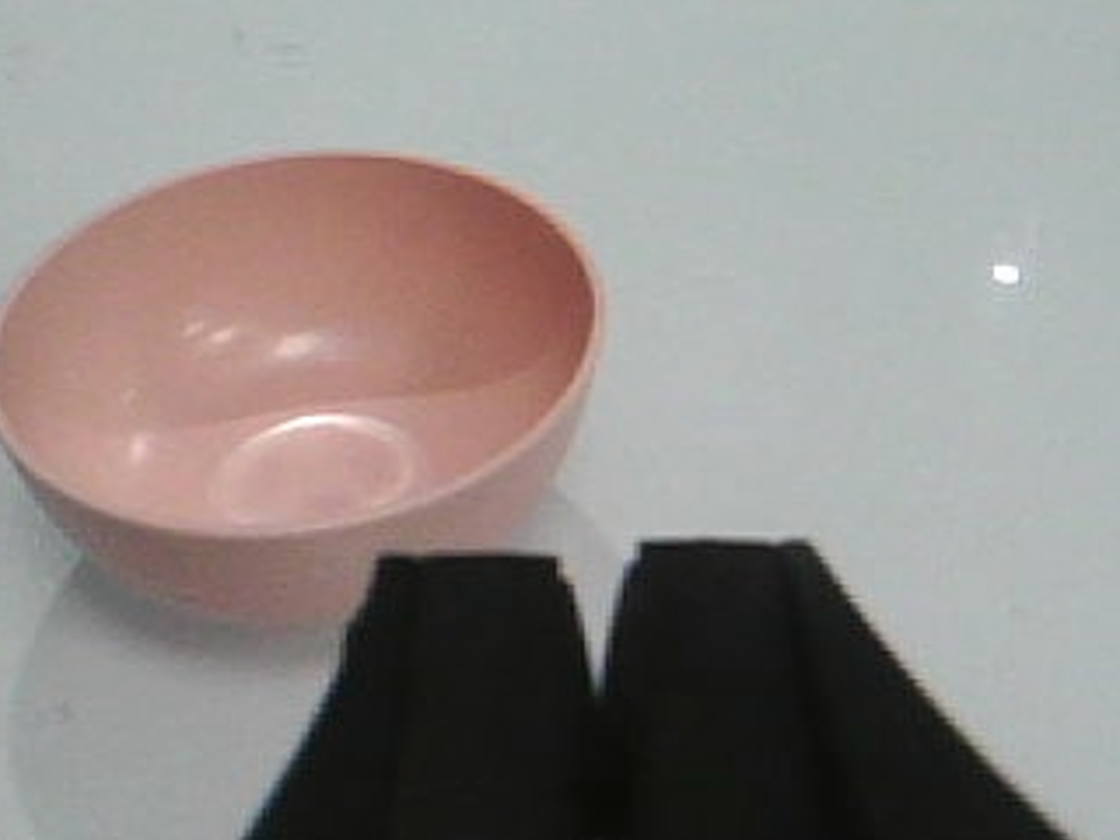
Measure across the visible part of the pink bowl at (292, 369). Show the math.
Actual size ≈ 13.2 cm
Edges: (39, 499), (575, 249)
Apparent size = √((575 - 39)² + (499 - 249)²) = 591 px
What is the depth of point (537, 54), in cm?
60.1
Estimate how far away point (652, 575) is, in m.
0.11
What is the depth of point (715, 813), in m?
0.08
